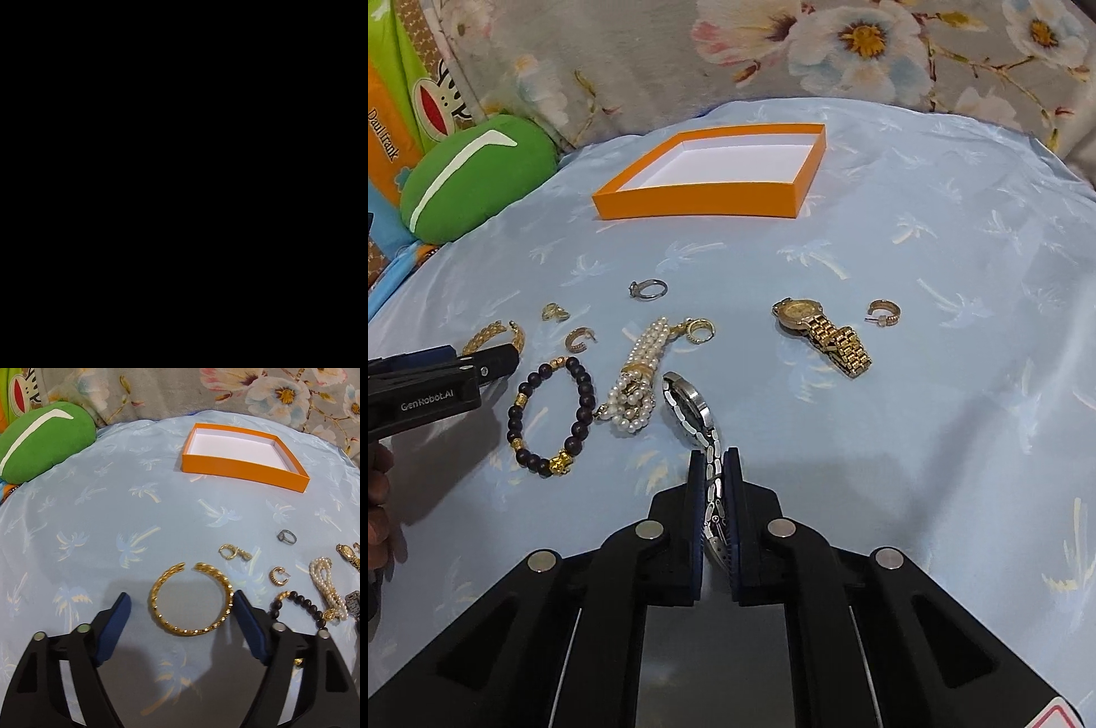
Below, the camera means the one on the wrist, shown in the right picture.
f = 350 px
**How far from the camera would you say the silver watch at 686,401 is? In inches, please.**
5.3

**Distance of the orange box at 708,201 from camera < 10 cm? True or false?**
false

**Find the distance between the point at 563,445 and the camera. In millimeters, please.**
146

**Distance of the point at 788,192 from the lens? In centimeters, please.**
24.1

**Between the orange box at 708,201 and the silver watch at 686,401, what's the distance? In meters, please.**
0.204

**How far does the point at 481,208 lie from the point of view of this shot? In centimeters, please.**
47.0

